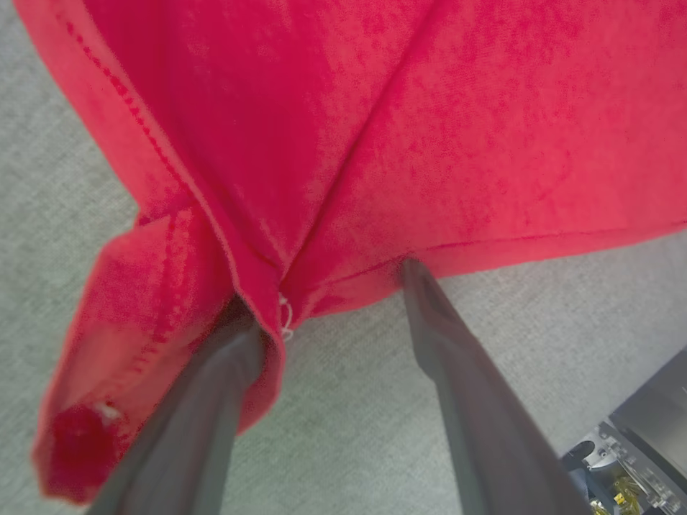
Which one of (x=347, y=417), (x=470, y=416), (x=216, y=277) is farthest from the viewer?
(x=347, y=417)

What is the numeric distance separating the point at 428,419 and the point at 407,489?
0.031 m

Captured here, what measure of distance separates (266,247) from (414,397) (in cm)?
6.8

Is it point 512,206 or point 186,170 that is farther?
point 512,206

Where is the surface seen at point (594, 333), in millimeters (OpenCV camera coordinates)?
(86, 26, 117)

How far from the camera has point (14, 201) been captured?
8.4 centimetres

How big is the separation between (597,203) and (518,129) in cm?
3.5

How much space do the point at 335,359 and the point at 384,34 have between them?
88 millimetres

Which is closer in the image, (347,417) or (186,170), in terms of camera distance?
(186,170)

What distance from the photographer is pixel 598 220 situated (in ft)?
0.342

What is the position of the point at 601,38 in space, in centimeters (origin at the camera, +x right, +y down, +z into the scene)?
(7.1, -6.1, 9.1)

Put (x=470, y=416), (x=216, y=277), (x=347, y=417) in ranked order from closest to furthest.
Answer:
(x=470, y=416) → (x=216, y=277) → (x=347, y=417)

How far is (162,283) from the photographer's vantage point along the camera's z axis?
0.257ft

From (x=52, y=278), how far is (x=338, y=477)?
104mm

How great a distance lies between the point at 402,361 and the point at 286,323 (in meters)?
0.038

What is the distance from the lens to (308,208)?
9.3 centimetres

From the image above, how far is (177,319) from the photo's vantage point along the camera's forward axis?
0.078 m

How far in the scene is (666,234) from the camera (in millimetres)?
108

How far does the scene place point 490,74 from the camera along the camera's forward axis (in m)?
0.090

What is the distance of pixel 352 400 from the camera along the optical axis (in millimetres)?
112

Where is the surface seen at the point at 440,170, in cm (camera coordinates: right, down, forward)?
(2.6, -2.4, 9.5)

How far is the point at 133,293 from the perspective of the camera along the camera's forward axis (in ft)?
0.259

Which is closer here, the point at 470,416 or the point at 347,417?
the point at 470,416
